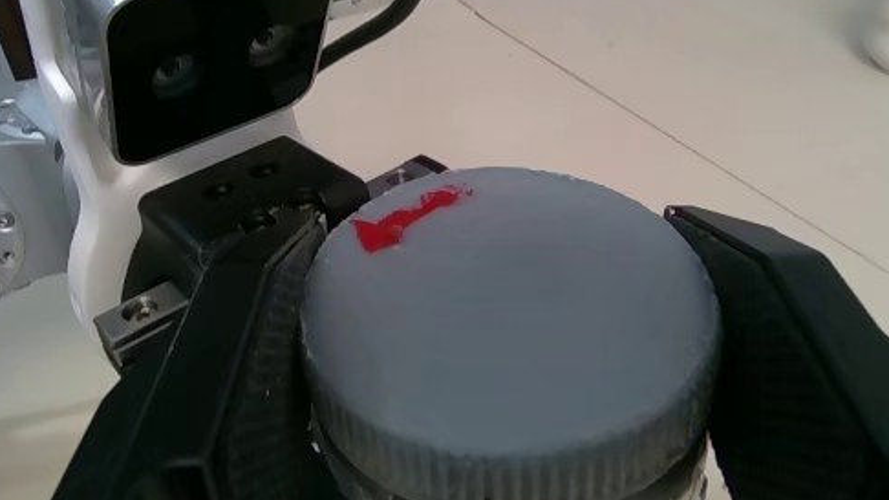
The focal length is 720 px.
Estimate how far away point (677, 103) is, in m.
0.48
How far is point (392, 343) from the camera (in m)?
0.08
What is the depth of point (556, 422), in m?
0.07
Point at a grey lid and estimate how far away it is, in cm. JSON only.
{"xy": [513, 361], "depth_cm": 7.4}
